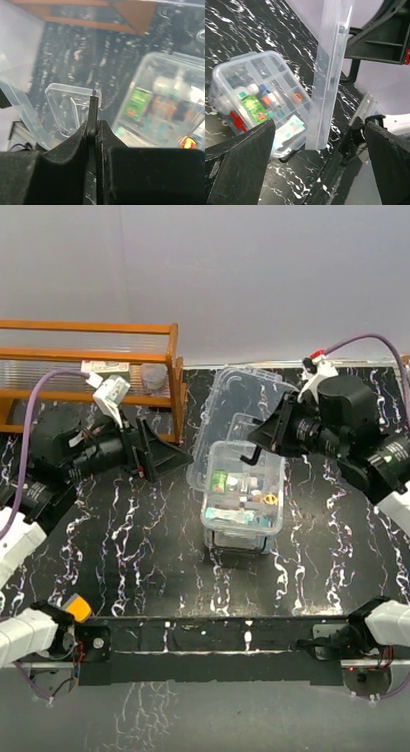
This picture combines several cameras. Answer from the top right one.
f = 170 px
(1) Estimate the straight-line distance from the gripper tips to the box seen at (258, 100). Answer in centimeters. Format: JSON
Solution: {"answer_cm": 21.9}
